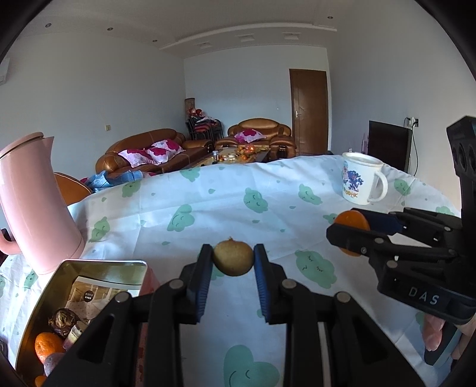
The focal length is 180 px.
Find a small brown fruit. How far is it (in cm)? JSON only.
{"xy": [233, 257], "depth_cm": 10.6}
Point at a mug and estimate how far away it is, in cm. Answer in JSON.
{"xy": [361, 170], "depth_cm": 29.1}
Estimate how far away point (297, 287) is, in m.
0.074
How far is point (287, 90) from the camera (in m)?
3.451
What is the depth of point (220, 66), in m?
3.498
